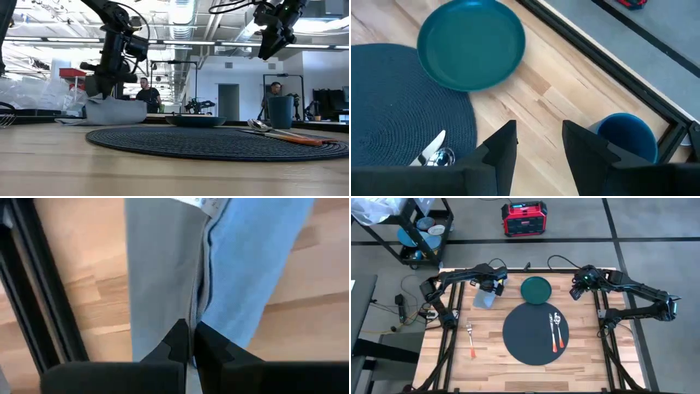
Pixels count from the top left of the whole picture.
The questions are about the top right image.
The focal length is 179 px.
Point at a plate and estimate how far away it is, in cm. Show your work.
Pixel: (471, 51)
Opposite edges: (417, 46), (525, 46)
Span in pixels = 525 - 417 = 108 px
Physical span: about 20.6 cm
Distance from the camera = focal length * physical span / span in pixels = 179 * 20.6 / 108 = 34.1 cm
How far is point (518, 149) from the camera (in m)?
0.315
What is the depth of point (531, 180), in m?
0.302
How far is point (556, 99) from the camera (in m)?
0.342
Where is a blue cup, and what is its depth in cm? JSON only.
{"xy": [626, 136], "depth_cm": 27.1}
